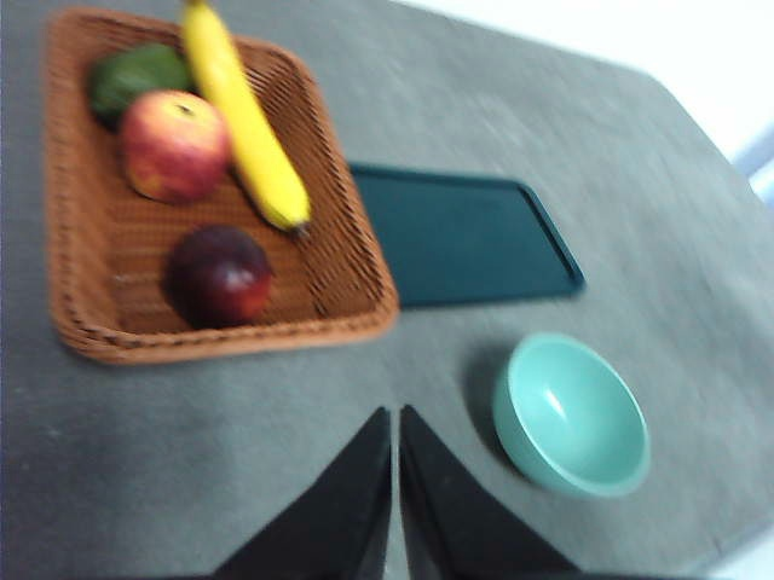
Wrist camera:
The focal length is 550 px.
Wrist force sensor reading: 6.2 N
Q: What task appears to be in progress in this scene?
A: Picking and placing fruit, apparently
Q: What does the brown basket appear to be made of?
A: Woven wicker or wicker-like material
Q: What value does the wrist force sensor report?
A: 6.2 N
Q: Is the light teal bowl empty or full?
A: Empty
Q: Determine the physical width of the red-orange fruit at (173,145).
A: 6.8 cm
